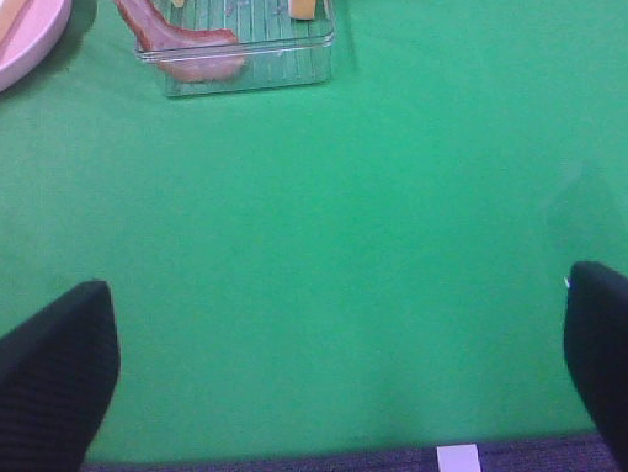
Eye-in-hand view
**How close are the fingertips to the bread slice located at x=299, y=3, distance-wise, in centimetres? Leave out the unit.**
37.4

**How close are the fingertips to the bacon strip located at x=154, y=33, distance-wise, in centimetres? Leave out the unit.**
34.0

